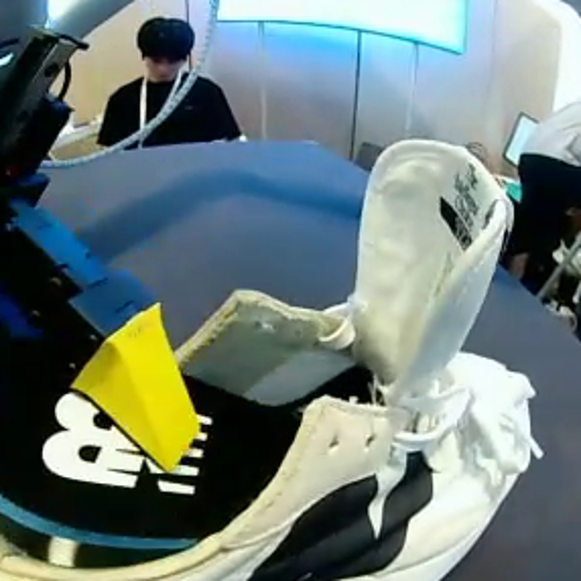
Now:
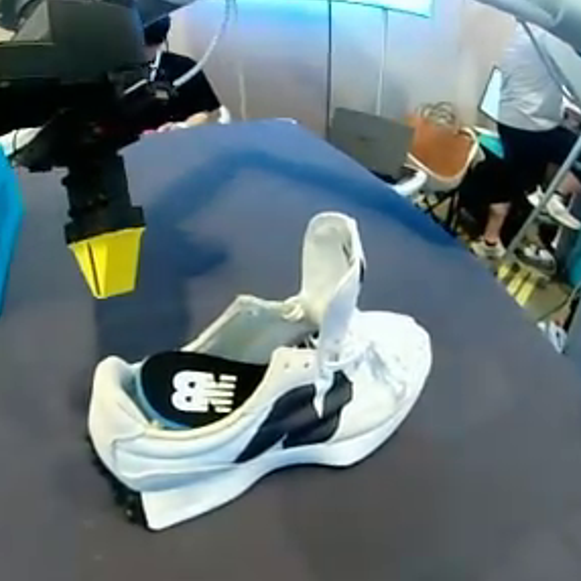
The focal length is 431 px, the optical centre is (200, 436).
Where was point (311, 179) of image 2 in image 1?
[341, 197]
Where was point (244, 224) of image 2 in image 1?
[258, 238]
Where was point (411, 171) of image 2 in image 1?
hidden
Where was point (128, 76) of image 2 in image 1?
moved
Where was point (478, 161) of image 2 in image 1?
hidden
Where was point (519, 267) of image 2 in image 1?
hidden
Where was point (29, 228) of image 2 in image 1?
hidden
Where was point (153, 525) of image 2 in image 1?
out of view
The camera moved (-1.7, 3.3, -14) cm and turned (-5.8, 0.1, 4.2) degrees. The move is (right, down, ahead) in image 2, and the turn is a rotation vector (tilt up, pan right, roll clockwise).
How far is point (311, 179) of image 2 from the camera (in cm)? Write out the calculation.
Match in image 1: (341, 197)
Lens distortion: too large to triangulate
Estimated depth ≈ 63.1 cm
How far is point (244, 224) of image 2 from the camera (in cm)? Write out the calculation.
Match in image 1: (258, 238)
Lens distortion: too large to triangulate
Estimated depth ≈ 54.3 cm
